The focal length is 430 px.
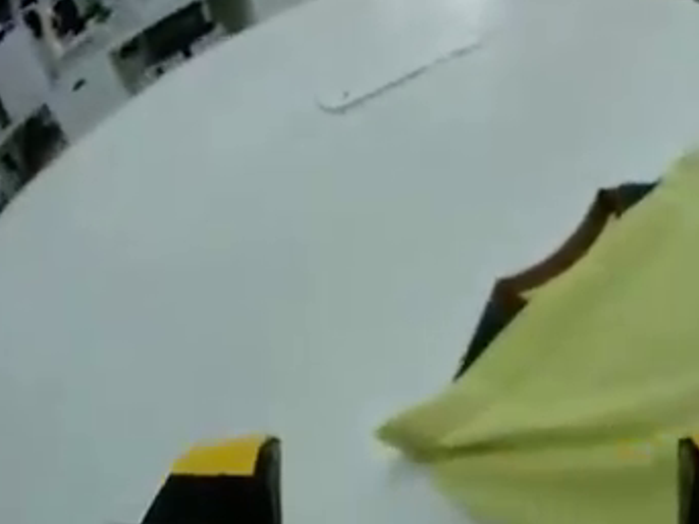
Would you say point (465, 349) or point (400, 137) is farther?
point (400, 137)

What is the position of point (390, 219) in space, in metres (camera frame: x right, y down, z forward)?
(0.034, -0.036, 0.359)

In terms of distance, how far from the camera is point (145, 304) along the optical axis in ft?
1.301

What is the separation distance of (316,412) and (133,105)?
0.842 metres

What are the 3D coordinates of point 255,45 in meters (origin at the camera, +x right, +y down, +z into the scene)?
(-0.216, -0.425, 0.791)

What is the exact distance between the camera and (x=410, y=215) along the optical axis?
355 millimetres

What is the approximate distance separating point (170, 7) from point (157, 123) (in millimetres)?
1673

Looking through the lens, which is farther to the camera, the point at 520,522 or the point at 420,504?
the point at 420,504

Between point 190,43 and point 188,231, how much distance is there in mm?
2900

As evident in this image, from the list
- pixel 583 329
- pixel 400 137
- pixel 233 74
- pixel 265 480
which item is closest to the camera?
pixel 265 480

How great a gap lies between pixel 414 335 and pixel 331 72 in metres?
0.449

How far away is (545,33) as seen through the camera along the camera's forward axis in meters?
0.518

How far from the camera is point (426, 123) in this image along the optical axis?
0.434 metres

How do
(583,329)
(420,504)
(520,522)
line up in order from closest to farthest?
(520,522) < (420,504) < (583,329)

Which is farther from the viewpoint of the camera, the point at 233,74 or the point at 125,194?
the point at 233,74

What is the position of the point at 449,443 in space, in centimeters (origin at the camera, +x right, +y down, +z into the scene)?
(5.0, 10.0, 21.9)

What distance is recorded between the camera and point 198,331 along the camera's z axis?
351 millimetres

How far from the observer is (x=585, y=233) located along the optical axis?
0.285m

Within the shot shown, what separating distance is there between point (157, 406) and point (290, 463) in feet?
0.444

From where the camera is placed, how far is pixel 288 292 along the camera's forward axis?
34.4cm

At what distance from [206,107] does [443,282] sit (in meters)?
0.537

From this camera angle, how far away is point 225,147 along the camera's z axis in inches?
21.11

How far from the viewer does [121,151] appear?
2.205ft
